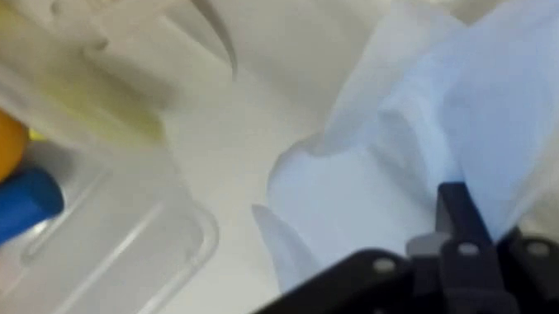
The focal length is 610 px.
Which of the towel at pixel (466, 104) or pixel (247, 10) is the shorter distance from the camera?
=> the towel at pixel (466, 104)
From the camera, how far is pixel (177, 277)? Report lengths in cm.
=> roughly 39.9 cm
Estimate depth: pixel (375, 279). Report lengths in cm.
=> roughly 11.3 cm
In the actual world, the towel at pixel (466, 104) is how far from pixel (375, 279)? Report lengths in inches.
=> roughly 2.4 in
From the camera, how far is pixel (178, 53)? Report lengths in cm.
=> roughly 32.7 cm
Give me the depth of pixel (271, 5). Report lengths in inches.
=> roughly 12.6 in
